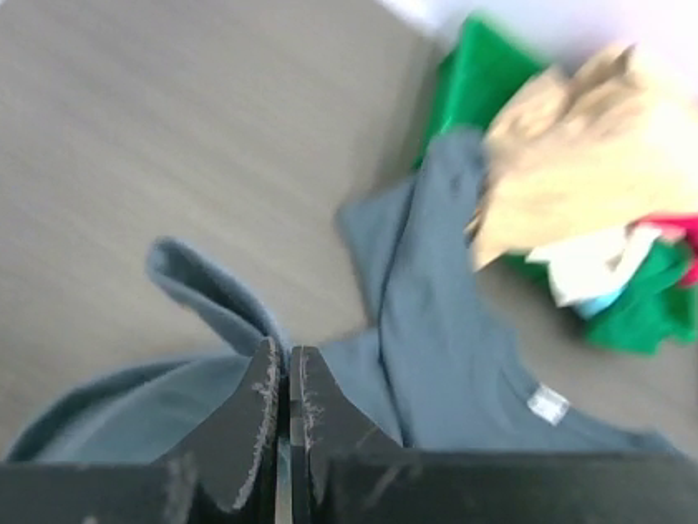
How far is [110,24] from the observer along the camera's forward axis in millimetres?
559

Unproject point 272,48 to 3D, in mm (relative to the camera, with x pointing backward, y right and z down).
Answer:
(-642, -76, -210)

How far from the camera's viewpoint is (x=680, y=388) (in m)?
0.78

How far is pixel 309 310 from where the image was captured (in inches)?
22.10

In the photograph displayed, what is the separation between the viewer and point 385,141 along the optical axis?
67.5cm

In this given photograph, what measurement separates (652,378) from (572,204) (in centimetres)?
28.9

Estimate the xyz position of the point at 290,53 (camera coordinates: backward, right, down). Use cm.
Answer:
(-65.2, -5.9, -20.7)

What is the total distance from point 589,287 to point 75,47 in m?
0.50

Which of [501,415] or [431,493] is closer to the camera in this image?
[431,493]

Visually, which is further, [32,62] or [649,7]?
[649,7]

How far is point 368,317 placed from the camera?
591mm

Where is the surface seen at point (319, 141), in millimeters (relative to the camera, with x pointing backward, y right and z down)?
(-632, -30, -116)

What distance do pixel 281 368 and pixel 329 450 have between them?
0.180 feet

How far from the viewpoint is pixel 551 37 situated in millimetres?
743

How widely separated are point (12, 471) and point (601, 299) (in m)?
0.66

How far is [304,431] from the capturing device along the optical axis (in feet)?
0.31

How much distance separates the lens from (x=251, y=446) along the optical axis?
0.285 ft

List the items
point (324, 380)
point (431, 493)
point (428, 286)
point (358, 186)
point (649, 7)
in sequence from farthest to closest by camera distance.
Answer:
point (649, 7)
point (358, 186)
point (428, 286)
point (324, 380)
point (431, 493)

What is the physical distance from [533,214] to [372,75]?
0.23 metres

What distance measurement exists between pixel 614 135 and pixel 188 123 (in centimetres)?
38.3

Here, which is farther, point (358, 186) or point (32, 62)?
point (358, 186)

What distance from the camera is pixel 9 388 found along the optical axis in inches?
16.57

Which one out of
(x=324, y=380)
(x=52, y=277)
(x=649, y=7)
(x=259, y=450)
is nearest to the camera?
(x=259, y=450)
